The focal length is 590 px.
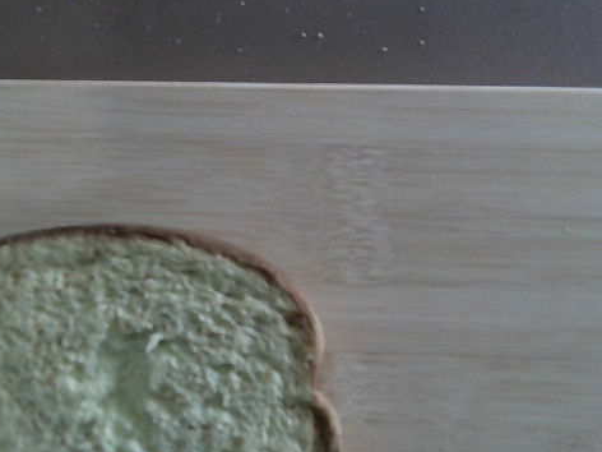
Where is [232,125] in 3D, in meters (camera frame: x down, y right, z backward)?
(-0.028, -0.019, -0.163)

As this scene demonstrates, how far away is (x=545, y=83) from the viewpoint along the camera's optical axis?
0.587 feet

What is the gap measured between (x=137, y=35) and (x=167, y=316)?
3.56 inches

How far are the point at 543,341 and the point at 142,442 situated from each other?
109 mm

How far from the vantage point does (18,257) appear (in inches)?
5.62

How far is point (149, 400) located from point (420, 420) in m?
0.07

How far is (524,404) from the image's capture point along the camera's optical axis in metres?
0.16

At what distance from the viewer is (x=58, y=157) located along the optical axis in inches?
6.44

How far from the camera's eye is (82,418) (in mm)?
143

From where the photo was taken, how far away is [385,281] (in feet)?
0.53

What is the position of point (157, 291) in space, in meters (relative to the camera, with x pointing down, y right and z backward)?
(0.016, -0.035, -0.143)

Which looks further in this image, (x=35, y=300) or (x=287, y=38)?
(x=287, y=38)

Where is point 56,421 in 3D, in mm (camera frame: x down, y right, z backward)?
(48, -60, -143)

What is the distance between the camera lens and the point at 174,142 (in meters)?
0.16

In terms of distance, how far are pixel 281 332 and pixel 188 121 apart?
6.4 centimetres

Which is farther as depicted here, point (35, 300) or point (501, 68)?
point (501, 68)

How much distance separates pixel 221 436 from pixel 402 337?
0.06m

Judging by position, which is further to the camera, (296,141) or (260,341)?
(296,141)

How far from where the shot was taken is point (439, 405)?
163 millimetres

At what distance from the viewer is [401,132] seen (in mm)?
163

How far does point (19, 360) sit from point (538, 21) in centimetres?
17.3
